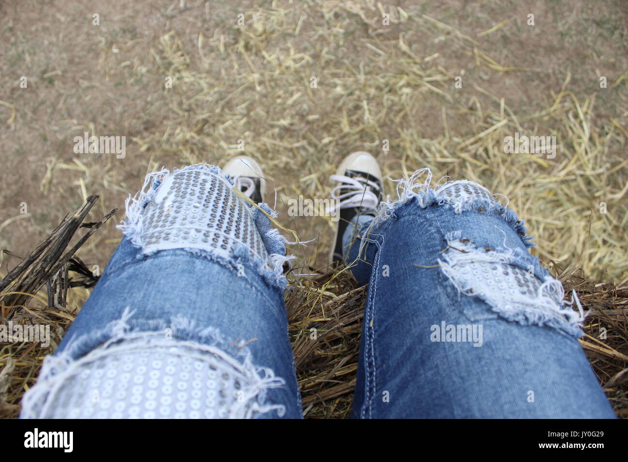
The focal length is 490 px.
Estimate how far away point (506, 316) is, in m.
0.456
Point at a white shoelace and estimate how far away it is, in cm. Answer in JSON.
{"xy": [355, 192], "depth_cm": 88.0}
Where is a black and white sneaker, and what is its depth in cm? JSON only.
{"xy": [355, 194], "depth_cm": 88.6}
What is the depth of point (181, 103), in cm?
95.8
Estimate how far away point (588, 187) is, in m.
0.927
